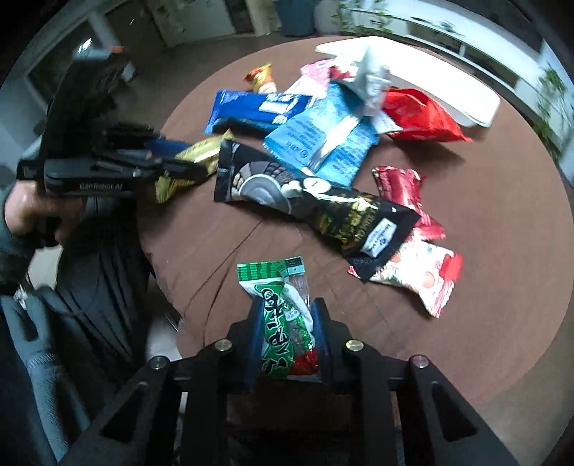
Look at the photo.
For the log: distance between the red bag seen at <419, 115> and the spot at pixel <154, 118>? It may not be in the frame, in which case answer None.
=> 75.7 inches
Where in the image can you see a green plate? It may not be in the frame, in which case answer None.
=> None
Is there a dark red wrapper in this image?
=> yes
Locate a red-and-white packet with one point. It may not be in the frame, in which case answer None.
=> <419, 276>
